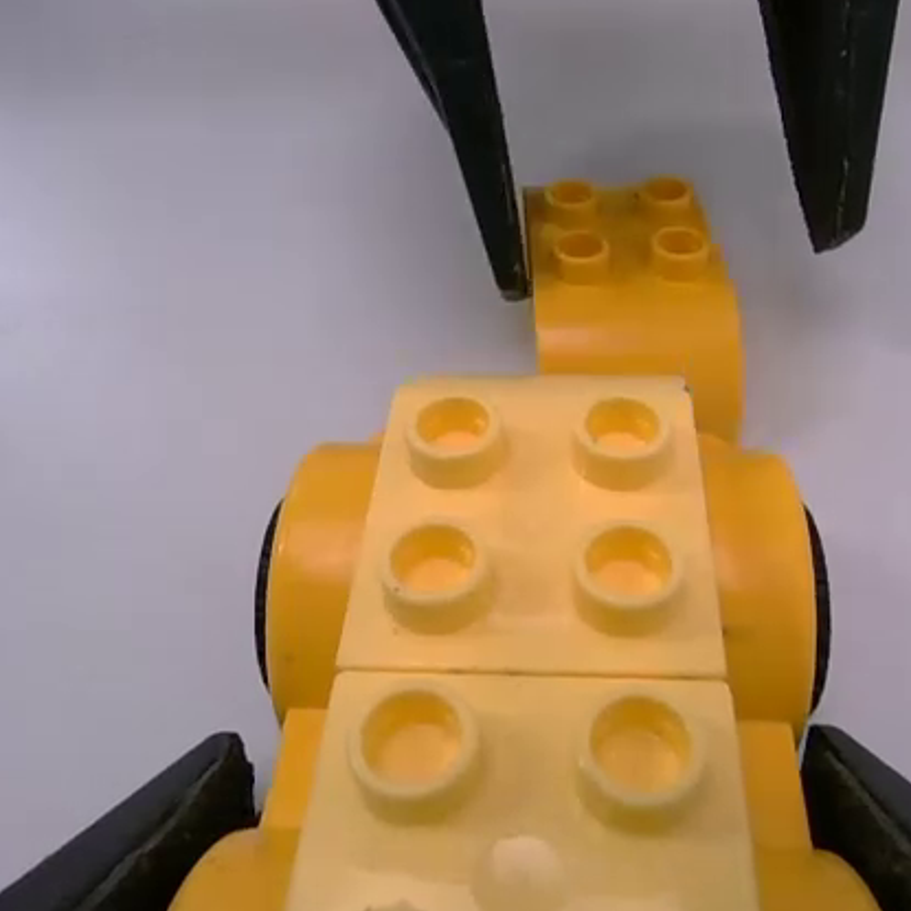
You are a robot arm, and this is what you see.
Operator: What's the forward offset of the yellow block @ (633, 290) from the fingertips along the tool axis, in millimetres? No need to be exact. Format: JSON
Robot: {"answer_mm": 65}
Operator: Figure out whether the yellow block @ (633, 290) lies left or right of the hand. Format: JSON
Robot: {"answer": "right"}
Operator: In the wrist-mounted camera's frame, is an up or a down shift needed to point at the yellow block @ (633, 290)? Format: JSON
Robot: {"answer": "up"}
